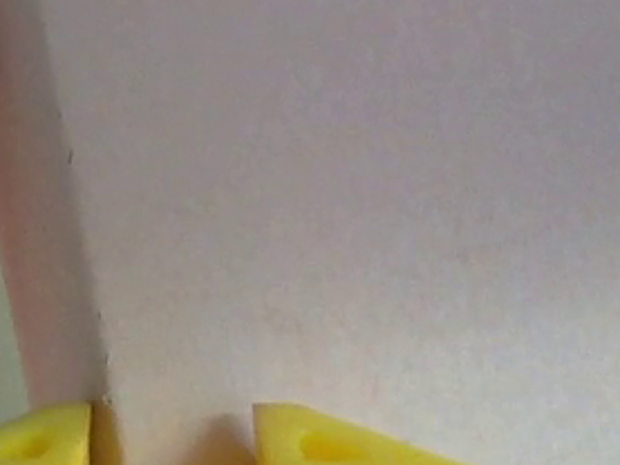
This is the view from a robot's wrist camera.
<question>Which is farther from the spot the photo was taken from, pixel 211,307 or the paper box @ 372,79?</question>
<answer>Given pixel 211,307 and the paper box @ 372,79, the farther one from the lens is the paper box @ 372,79.</answer>
<question>How distant is pixel 139,39 from pixel 341,454, in inches? No need to be exact.</question>
<answer>In the real scene, pixel 341,454 and pixel 139,39 are separated by 2 inches, point to point.</answer>
<question>Of the two, pixel 556,343 and pixel 139,39, which is closest to the camera?</question>
<answer>Comparing pixel 556,343 and pixel 139,39, the smaller distance from the camera belongs to pixel 139,39.</answer>
<question>depth of pixel 189,41
Measure in inches. No need to be exact.</question>
<answer>Relative to the camera, pixel 189,41 sits at a depth of 4 inches.</answer>
